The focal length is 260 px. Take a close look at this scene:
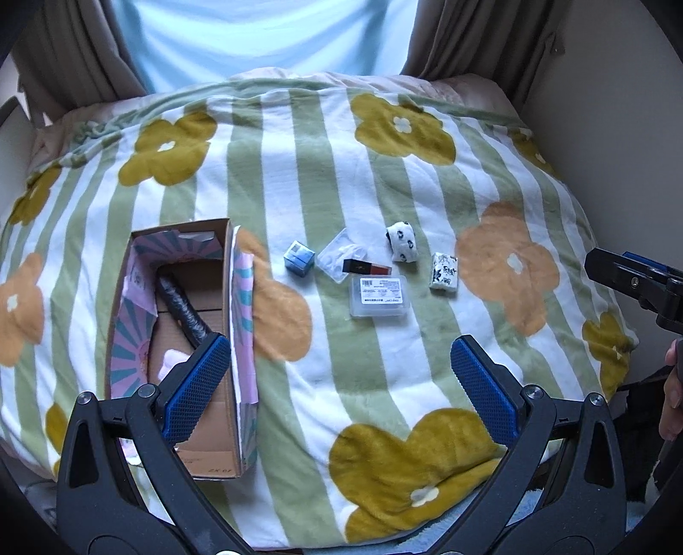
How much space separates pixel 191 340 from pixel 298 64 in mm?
1003

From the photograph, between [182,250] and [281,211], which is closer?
[182,250]

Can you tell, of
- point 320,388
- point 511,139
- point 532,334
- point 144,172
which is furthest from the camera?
point 511,139

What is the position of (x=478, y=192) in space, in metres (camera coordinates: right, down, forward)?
(0.288, -0.149, 0.490)

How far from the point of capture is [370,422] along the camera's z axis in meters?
0.296

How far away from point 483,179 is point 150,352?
71.2 cm

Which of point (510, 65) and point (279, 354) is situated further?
point (510, 65)

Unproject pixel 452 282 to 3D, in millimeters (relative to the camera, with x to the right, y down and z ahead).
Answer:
(188, 34, 420)

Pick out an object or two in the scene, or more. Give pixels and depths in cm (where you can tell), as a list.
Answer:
- small blue box [299, 258]: 39.3 cm
- tissue packet [444, 271]: 42.5 cm
- open cardboard box [226, 278]: 28.6 cm
- striped flower blanket [341, 179]: 47.6 cm
- labelled clear box [379, 297]
- rolled white sock [402, 244]: 42.2 cm

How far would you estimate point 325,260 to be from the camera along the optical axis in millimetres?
423

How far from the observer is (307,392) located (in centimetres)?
33.0

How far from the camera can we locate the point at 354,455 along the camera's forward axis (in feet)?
0.899

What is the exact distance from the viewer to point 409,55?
2.249 feet

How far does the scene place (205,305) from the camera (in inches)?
14.18

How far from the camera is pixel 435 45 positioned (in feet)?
1.997

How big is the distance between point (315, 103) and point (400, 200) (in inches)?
13.46

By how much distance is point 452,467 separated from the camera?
24.2 cm

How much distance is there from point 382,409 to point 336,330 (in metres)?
0.134
